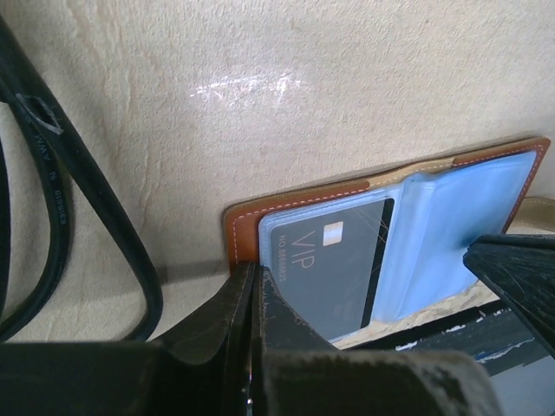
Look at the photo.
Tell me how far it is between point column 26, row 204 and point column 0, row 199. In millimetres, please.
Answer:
22 mm
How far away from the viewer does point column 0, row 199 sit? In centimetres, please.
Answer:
8.3 cm
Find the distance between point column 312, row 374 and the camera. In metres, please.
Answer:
0.031 m
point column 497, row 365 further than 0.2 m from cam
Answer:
Yep
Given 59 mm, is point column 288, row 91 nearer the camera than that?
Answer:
Nope
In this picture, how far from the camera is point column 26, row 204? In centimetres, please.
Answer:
10.4 cm
